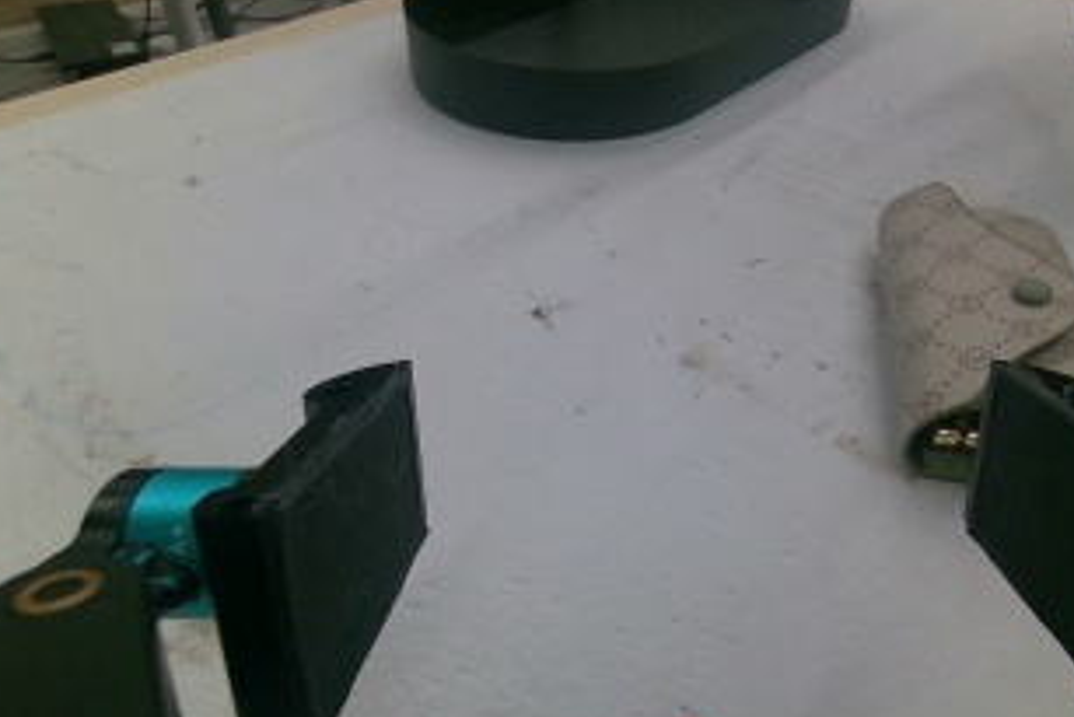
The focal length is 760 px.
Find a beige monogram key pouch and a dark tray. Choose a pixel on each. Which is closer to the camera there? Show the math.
Beige monogram key pouch: at (981, 288), depth ≈ 21.3 cm
Dark tray: at (561, 75), depth ≈ 30.4 cm
Comparison: 21.3 < 30.4
Answer: beige monogram key pouch
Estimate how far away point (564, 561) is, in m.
0.18
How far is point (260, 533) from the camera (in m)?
0.07
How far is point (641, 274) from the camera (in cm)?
25.9
